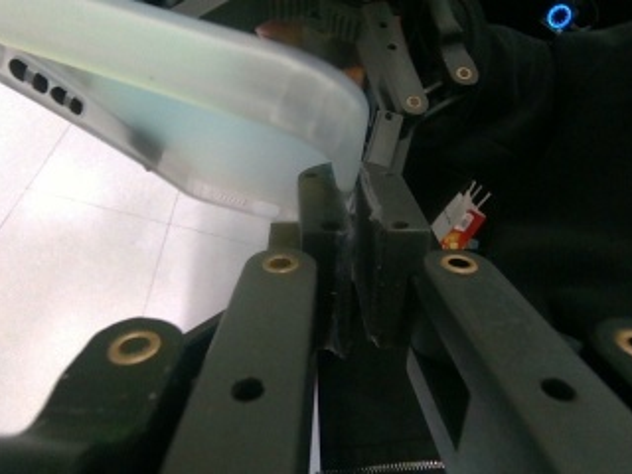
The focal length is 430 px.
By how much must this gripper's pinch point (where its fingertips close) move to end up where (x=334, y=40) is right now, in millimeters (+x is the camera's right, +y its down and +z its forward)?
(3, -79, 74)

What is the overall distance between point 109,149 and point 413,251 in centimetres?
31.6

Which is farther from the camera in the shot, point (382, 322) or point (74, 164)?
point (74, 164)

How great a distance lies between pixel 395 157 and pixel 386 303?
0.070 metres

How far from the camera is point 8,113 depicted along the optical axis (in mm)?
318

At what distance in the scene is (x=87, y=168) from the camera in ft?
1.021

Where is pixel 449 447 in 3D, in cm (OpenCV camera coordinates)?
(2.2, 3.4, 6.9)

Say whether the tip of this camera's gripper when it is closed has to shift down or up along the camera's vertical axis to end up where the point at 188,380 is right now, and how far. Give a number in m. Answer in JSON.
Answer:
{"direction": "down", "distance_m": 0.026}

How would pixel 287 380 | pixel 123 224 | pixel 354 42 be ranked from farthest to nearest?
pixel 123 224 > pixel 354 42 > pixel 287 380

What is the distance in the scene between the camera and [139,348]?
0.063 m

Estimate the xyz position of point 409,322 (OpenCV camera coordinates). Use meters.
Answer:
(0.019, 0.018, 0.088)

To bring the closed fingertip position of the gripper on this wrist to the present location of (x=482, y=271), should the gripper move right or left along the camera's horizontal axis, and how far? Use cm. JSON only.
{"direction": "right", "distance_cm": 2.5}

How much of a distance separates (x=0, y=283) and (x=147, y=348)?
22.5 centimetres

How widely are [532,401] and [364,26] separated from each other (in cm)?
15.1

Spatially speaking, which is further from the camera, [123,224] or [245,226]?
[245,226]

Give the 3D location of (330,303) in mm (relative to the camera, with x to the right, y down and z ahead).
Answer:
(3, 14, 91)

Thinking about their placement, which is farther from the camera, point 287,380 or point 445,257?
point 445,257

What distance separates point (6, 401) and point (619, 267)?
1.173 ft

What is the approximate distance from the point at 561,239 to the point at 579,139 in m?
0.078

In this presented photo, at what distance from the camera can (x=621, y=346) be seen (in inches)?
2.39

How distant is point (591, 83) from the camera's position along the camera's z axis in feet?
1.044

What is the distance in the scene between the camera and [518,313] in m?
0.066

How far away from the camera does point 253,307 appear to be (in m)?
0.068

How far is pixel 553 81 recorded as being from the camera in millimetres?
338

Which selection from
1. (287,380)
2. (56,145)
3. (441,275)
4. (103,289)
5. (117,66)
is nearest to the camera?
(287,380)

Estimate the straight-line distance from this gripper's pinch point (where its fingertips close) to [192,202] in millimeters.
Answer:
245

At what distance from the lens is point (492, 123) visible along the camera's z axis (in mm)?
329
